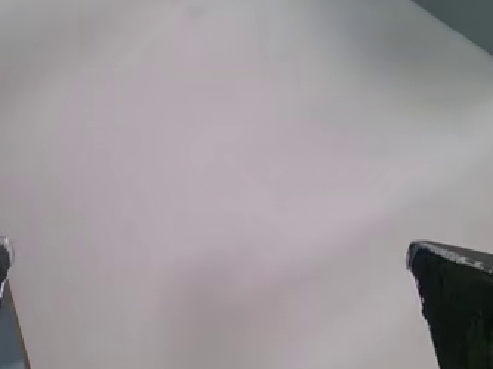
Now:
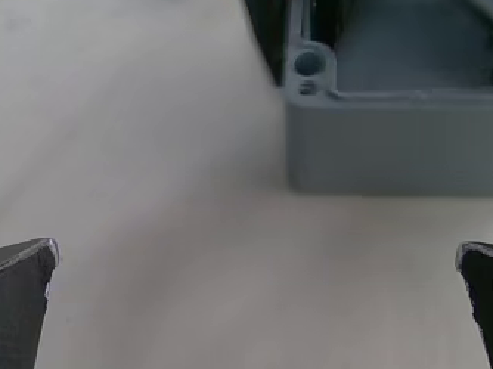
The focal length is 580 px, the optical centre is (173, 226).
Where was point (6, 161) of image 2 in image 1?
[179, 136]
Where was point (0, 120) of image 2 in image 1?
[176, 99]
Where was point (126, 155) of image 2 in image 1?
[293, 134]
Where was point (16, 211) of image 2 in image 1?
[185, 181]
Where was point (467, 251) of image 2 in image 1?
on the gripper
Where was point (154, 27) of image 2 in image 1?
[330, 14]
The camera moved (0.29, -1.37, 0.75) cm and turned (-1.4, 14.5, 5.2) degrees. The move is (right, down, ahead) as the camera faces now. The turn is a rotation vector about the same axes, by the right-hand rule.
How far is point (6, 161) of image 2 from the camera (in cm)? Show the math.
Match in image 1: (179, 136)
Lens distortion: small
Without the rotation = (179, 136) rotated by (1.4, -14.5, -5.2) degrees = (20, 125)
Disparity in y = 125 - 161 = -36 px
Pixels from centre = 125 - 226 = -101 px
Depth = (focal length · move down - pixels from centre · move ahead) / disparity = (580 · (-1.37) - (-101) · 0.75) / (-36) = (-794.6 - (-75.75)) / (-36) = -718.85 / (-36) = 20.0 cm
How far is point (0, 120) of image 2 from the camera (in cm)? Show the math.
Match in image 1: (176, 99)
Lens distortion: small
Without the rotation = (176, 99) rotated by (1.4, -14.5, -5.2) degrees = (13, 87)
Disparity in y = 87 - 120 = -33 px
Pixels from centre = 87 - 226 = -139 px
Depth = (focal length · move down - pixels from centre · move ahead) / disparity = (580 · (-1.37) - (-139) · 0.75) / (-33) = (-794.6 - (-104.25)) / (-33) = -690.35 / (-33) = 20.9 cm
